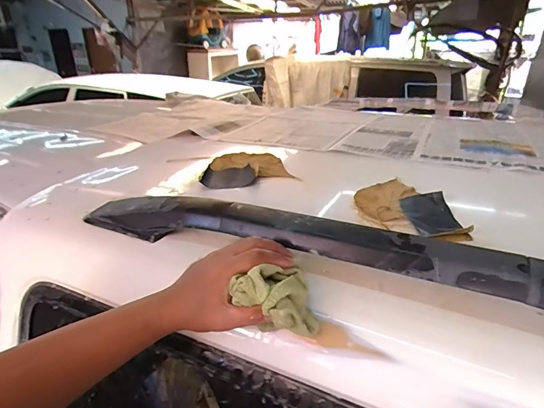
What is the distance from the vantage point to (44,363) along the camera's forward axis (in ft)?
1.228

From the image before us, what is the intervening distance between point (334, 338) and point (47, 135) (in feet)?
4.668

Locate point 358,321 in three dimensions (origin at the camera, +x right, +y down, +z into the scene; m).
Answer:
(0.093, 0.126, 0.391)

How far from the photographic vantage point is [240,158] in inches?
31.05

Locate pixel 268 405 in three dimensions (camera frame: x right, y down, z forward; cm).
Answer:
(-0.4, 23.0, 41.5)

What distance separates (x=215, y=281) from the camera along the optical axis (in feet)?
1.291

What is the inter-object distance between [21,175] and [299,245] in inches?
30.68

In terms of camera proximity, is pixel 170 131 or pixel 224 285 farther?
pixel 170 131

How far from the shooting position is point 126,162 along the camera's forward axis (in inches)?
39.82

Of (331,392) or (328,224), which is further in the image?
(328,224)

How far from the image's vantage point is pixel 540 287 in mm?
341

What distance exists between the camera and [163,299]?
16.40 inches

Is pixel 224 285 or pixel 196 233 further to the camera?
pixel 196 233

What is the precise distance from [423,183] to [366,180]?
3.84 inches

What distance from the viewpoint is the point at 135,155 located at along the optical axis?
101.2 centimetres

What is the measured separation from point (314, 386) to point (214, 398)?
0.448 ft

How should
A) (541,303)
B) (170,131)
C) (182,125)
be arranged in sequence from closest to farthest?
(541,303)
(170,131)
(182,125)

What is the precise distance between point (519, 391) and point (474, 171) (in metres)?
0.453

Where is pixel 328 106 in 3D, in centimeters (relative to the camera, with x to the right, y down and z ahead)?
(22.0, -38.3, 142.6)

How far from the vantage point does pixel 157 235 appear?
535 mm

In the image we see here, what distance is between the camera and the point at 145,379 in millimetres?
486

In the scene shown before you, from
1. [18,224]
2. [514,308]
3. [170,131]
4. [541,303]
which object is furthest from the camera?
[170,131]

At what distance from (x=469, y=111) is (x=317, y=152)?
0.731 m
